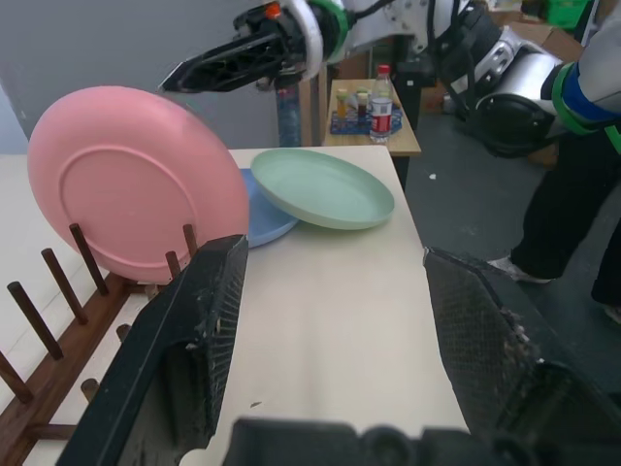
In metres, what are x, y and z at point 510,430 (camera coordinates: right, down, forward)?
(0.035, 0.034, 0.065)

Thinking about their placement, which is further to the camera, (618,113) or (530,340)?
(618,113)

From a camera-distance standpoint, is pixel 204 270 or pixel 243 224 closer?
pixel 204 270

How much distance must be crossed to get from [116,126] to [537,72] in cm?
33.3

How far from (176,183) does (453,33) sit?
252 millimetres

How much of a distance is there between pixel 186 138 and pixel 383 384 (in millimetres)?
223

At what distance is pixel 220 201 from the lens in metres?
0.288

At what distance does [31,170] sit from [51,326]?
0.134m

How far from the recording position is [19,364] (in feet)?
0.969

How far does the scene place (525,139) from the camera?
337mm

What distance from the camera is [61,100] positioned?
26.3 centimetres

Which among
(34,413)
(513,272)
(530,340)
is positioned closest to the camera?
(530,340)

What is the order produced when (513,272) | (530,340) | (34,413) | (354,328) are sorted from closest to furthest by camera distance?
(530,340) < (34,413) < (354,328) < (513,272)

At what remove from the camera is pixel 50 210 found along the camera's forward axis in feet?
0.978

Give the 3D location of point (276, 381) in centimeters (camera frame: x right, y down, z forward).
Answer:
(-2.5, 10.8, 28.1)

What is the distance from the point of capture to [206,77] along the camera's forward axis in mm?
269

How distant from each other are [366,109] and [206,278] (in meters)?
1.162

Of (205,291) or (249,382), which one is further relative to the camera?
(249,382)

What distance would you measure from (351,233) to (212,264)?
371 mm

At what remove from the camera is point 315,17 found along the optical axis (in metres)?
0.282

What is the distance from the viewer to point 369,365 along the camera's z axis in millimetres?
289

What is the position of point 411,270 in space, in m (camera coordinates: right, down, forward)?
(0.101, 0.036, 0.382)

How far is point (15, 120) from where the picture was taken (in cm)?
81.4
